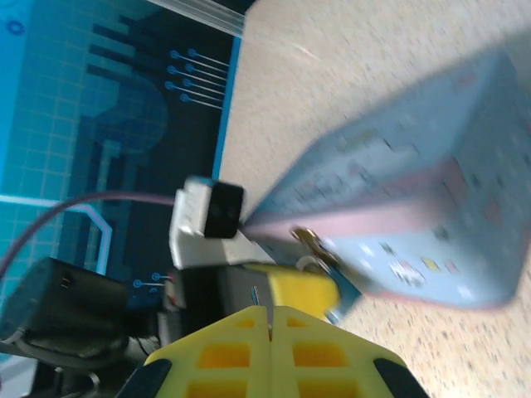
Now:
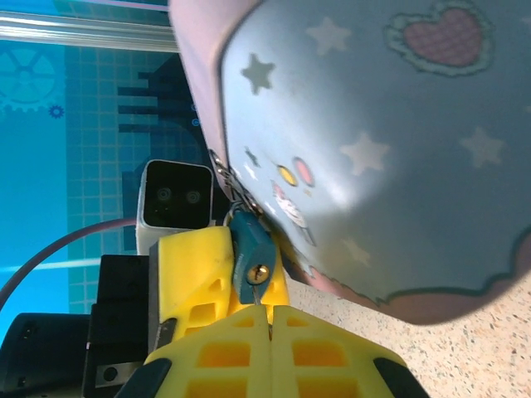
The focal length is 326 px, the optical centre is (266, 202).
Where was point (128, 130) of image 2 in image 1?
[96, 73]
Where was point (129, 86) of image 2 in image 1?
[107, 27]
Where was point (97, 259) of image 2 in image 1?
[34, 200]
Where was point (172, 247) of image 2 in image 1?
moved
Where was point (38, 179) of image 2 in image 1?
out of view
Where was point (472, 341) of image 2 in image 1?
[392, 331]
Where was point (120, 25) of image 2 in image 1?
out of view
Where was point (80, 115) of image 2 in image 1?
[43, 41]
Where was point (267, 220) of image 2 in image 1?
moved
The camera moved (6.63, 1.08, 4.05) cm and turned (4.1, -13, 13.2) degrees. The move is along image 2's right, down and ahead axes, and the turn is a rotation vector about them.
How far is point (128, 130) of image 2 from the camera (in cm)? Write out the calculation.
Match in image 1: (96, 73)
Lens distortion: small
Without the rotation = (96, 73) rotated by (-4.1, 13, -13.2) degrees = (164, 139)
Shift in x = 164 − 128 = 36 px
Pixels from centre = 164 − 266 = -102 px
Depth = (focal length × move right − pixels from centre × move ahead) / shift = (326 × 6.63 − (-102) × 4.05) / 36 = (2161.38 − (-413.1)) / 36 = 2574.48 / 36 = 71.5 cm
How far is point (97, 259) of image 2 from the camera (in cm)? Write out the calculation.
Match in image 1: (34, 200)
Lens distortion: small
Without the rotation = (34, 200) rotated by (-4.1, 13, -13.2) degrees = (137, 261)
Shift in x = 137 − 97 = 40 px
Pixels from centre = 137 − 266 = -129 px
Depth = (focal length × move right − pixels from centre × move ahead) / shift = (326 × 6.63 − (-129) × 4.05) / 40 = (2161.38 − (-522.45)) / 40 = 2683.83 / 40 = 67.1 cm
